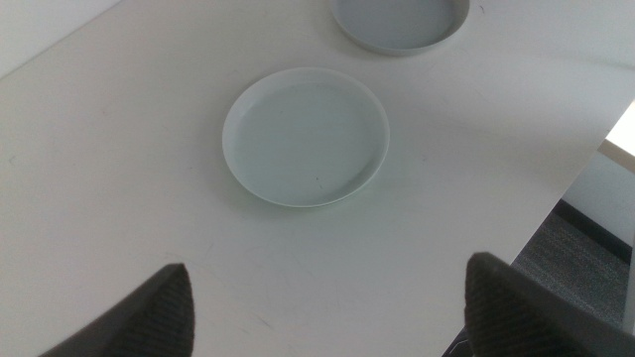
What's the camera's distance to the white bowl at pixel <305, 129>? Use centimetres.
53.9 cm.
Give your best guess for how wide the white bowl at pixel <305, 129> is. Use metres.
0.191 m.
